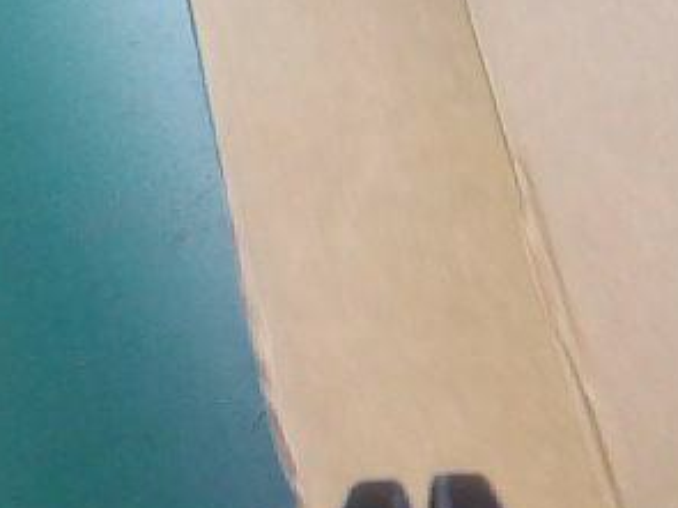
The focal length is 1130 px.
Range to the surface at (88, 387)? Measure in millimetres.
410 millimetres
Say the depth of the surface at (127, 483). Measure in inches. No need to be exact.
15 inches
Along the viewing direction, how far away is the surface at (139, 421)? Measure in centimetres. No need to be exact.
40 centimetres
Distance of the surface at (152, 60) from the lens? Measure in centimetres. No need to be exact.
53 centimetres
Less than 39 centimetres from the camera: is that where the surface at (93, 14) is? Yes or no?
no
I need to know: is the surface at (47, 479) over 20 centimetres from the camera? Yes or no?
yes
